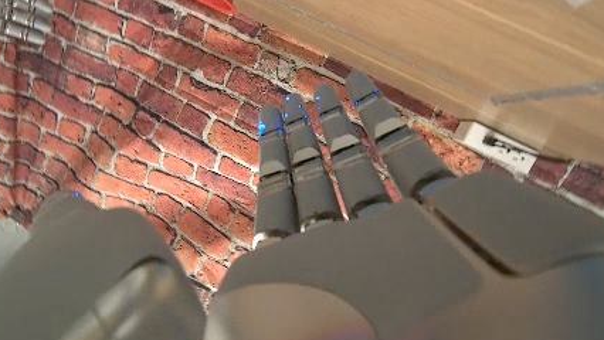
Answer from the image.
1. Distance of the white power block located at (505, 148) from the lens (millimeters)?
681
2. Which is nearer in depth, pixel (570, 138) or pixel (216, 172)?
pixel (570, 138)
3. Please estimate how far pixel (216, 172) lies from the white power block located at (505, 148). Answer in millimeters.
644
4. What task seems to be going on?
Unclear; the robot hand is just held open
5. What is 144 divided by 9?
16
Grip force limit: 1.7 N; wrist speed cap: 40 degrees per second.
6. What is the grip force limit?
The grip force limit is 1.7 N.
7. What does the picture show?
A grey robotic hand with blue lights on its fingers is held in front of a red brick-patterned surface, near a wooden surface and a white object with dark markings.
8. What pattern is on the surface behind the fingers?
It has a red brick pattern with pale mortar lines.
